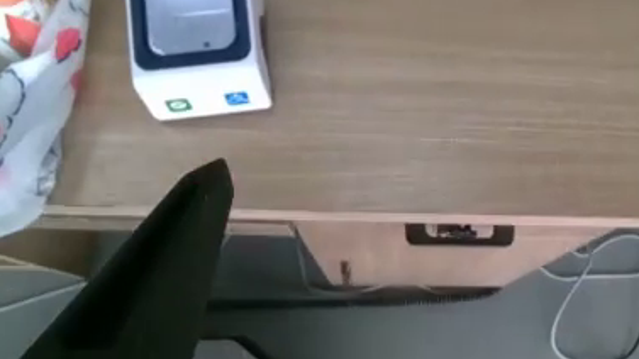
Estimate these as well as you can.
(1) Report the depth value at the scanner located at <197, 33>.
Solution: approximately 437 mm
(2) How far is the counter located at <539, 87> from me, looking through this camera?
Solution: approximately 464 mm
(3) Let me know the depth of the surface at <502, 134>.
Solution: approximately 454 mm
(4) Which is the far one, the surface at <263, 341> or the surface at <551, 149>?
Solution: the surface at <263, 341>
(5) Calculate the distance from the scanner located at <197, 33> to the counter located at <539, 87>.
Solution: approximately 284 mm
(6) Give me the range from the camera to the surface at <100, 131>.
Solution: approximately 484 mm
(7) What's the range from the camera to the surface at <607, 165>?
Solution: approximately 438 mm
